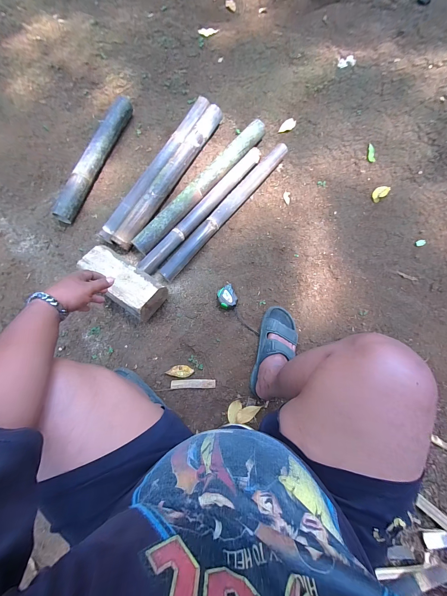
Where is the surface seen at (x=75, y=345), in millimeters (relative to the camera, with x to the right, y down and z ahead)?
(-509, 165, 804)

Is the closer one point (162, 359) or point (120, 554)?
point (120, 554)

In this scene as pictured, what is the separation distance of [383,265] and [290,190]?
451 mm

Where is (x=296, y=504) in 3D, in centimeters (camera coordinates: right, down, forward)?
(7.5, 21.4, 24.1)

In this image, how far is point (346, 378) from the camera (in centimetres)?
33.2

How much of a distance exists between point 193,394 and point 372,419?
0.558m

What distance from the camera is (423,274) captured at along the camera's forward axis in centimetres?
84.3

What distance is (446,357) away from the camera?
2.510ft

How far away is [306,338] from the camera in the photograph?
2.586ft

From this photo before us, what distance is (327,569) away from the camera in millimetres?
183

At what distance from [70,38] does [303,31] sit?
44.60 inches

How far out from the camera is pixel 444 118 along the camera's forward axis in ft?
3.178

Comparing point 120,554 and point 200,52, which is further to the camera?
point 200,52

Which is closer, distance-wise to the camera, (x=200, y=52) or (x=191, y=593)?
(x=191, y=593)

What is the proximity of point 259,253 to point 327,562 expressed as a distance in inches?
31.18

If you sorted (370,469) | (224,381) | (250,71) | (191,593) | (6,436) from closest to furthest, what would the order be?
(191,593), (6,436), (370,469), (224,381), (250,71)

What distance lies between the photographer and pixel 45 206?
951 mm

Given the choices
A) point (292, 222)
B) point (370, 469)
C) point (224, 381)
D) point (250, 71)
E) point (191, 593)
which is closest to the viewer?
point (191, 593)

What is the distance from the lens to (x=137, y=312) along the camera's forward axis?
27.96 inches

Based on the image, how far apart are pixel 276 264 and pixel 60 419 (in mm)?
741

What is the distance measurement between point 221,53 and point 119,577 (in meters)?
1.656

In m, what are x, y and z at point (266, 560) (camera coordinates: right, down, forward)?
(0.032, 0.195, 0.174)

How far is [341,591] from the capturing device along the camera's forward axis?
0.172 m
